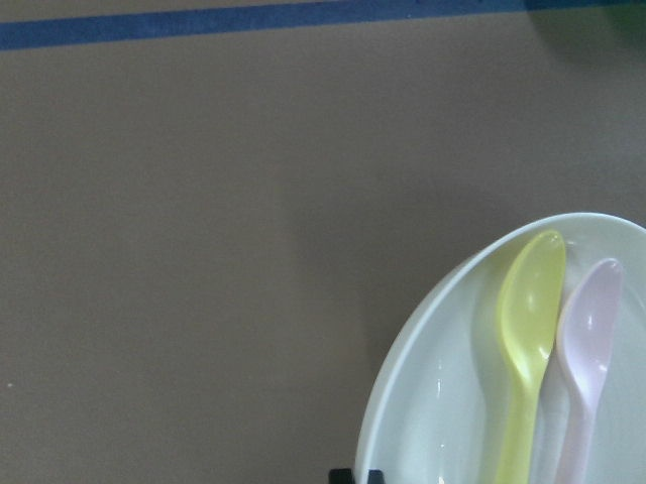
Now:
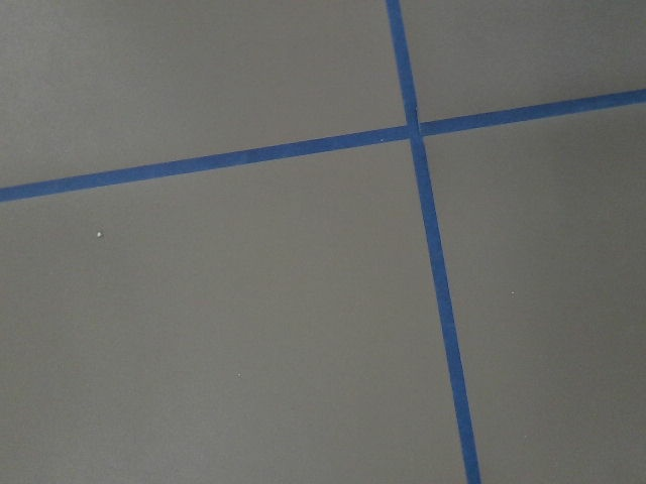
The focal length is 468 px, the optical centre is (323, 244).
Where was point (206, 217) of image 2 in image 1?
out of view
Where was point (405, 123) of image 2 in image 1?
out of view
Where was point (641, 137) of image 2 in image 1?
[271, 93]
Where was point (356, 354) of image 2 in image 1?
out of view
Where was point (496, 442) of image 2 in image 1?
out of view
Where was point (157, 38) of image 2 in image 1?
out of view
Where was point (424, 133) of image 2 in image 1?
out of view
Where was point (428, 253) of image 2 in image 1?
out of view
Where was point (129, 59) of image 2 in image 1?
out of view
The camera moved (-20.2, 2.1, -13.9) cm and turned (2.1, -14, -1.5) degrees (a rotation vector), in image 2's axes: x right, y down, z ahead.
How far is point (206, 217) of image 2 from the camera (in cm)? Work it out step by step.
In image 1: out of view, so can't triangulate
Estimated depth ≈ 33.5 cm
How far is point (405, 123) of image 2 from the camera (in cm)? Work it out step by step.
In image 1: out of view, so can't triangulate
Estimated depth ≈ 33.6 cm
